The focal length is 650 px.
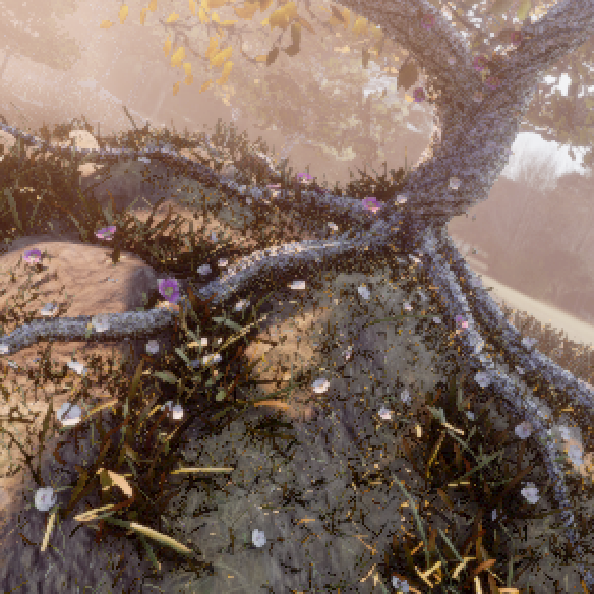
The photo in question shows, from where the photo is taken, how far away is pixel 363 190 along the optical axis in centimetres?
1496

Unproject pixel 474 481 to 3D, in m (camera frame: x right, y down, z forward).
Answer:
(2.41, 2.35, 9.23)

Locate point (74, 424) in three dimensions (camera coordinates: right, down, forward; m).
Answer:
(-2.33, 1.25, 7.52)

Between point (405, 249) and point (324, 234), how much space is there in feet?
5.51

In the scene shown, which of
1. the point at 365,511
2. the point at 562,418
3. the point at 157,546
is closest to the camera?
the point at 157,546

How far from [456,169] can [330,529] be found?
25.3 feet

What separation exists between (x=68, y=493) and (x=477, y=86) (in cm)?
1104

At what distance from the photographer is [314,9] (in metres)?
45.2

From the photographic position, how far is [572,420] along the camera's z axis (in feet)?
37.8

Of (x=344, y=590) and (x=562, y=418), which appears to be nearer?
(x=344, y=590)

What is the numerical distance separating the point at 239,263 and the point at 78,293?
2520 mm

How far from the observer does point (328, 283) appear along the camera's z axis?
10831mm

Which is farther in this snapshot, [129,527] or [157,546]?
[157,546]

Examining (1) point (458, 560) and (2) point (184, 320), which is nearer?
(1) point (458, 560)

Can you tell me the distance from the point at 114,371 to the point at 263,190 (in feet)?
20.7

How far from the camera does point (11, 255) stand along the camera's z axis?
418 inches

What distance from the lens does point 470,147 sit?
43.8 ft

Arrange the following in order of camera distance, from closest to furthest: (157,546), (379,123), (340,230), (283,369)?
(157,546) → (283,369) → (340,230) → (379,123)

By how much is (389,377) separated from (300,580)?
11.1 ft

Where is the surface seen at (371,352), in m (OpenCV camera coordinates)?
(1.20, 0.79, 10.60)

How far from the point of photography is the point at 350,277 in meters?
11.3

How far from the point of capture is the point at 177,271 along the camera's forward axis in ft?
36.8

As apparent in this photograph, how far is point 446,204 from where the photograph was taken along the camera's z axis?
43.5ft
